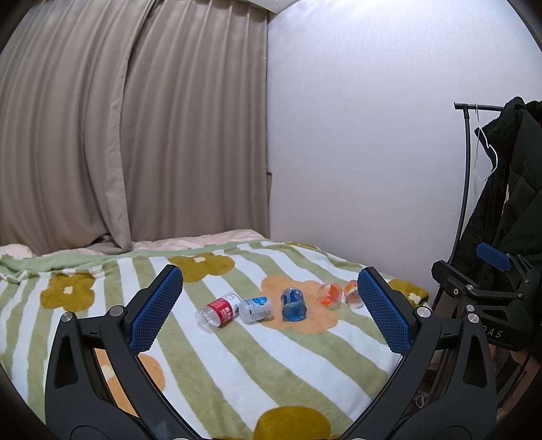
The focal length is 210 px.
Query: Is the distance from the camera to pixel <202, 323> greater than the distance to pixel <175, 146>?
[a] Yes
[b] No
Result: b
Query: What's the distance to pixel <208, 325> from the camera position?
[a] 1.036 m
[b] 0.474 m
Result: b
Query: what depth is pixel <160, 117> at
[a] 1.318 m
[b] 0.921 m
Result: b
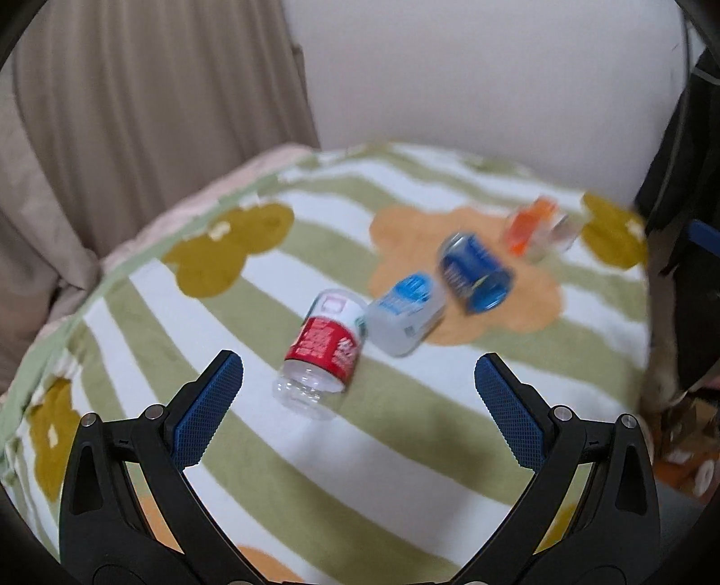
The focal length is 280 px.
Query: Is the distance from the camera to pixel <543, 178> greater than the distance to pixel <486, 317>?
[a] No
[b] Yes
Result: b
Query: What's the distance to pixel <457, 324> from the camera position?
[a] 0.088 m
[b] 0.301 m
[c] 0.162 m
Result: b
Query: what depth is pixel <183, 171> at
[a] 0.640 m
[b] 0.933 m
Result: a
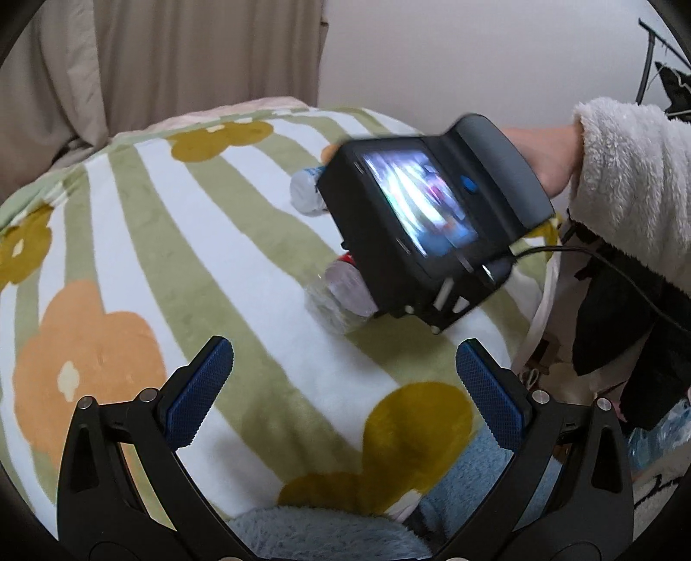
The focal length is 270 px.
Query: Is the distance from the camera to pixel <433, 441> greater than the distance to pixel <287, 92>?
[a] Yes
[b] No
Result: b
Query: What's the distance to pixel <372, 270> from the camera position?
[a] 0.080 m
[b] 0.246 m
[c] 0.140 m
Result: c
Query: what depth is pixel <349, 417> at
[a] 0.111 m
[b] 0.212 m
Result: b
